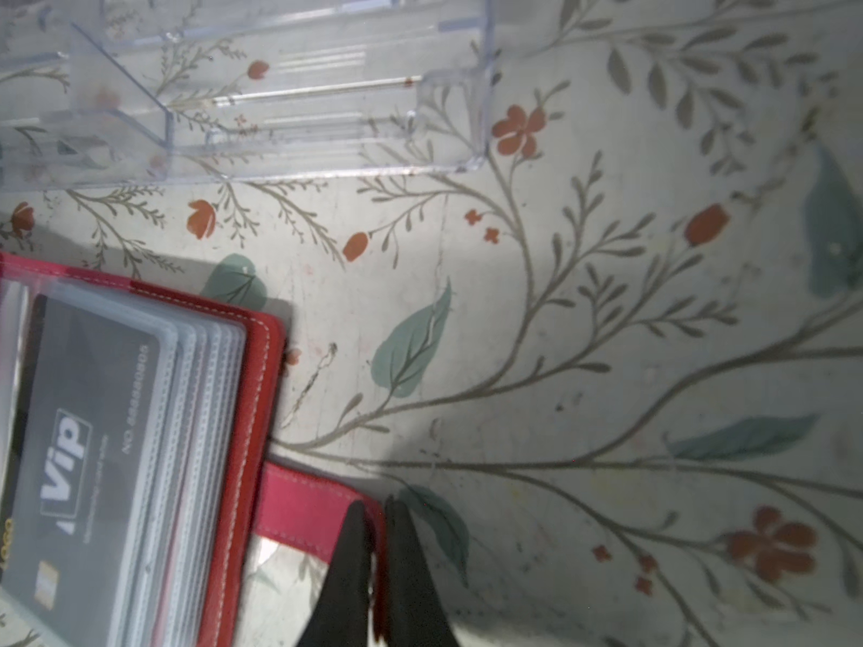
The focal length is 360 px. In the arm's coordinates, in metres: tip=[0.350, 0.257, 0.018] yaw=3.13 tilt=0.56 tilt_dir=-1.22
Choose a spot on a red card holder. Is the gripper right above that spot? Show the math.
Red card holder: pixel (314, 500)
Where the gripper would land: (385, 525)
Gap right in the image ≈ -0.022 m
Gap up in the image ≈ 0.003 m
Image right, in the arm's axes = (cos(yaw), sin(yaw)) = (cos(3.13), sin(3.13)) = (-1.000, 0.012)
Image up, in the arm's axes = (-sin(yaw), cos(yaw)) = (-0.012, -1.000)
Move = gap right × image right + gap up × image up = -0.022 × (-1.000, 0.012) + 0.003 × (-0.012, -1.000) = (0.022, -0.003) m
Goal = tip + move = (0.350, 0.257) + (0.022, -0.003) = (0.372, 0.254) m
Length of the move = √(0.022² + (-0.003)²) = 0.022 m
Lined up (within 0.02 m)? 0.022 ≥ 0.02, so no
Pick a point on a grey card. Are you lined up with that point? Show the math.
Grey card: pixel (66, 560)
Where the gripper would land: (385, 525)
Gap right in the image ≈ -0.087 m
Gap up in the image ≈ -0.012 m
Image right, in the arm's axes = (cos(yaw), sin(yaw)) = (cos(3.13), sin(3.13)) = (-1.000, 0.012)
Image up, in the arm's axes = (-sin(yaw), cos(yaw)) = (-0.012, -1.000)
Move = gap right × image right + gap up × image up = -0.087 × (-1.000, 0.012) + (-0.012) × (-0.012, -1.000) = (0.087, 0.011) m
Goal = tip + move = (0.350, 0.257) + (0.087, 0.011) = (0.437, 0.268) m
Length of the move = √(0.087² + 0.011²) = 0.088 m
Lined up (within 0.02 m)? 0.088 ≥ 0.02, so no
